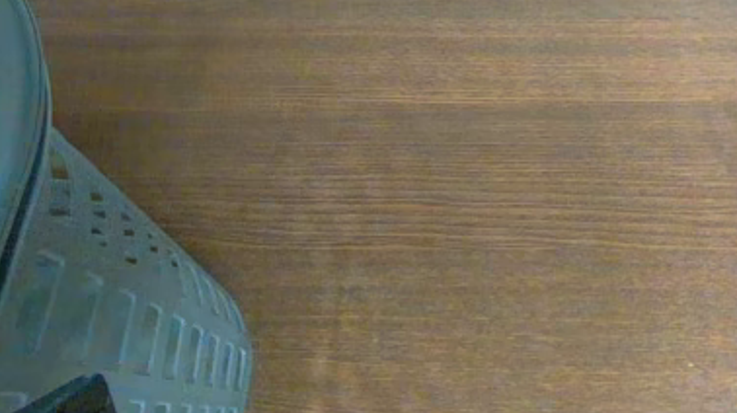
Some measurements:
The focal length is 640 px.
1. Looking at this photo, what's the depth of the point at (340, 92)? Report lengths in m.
The depth is 0.469 meters.
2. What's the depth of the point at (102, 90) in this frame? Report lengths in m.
It's roughly 0.514 meters from the lens.
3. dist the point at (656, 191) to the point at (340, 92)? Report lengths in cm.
roughly 23.2 centimeters
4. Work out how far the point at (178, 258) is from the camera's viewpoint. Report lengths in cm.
Maybe 29.8 centimeters.
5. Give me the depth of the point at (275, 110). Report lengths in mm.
About 475 millimeters.
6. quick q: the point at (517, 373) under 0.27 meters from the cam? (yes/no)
No
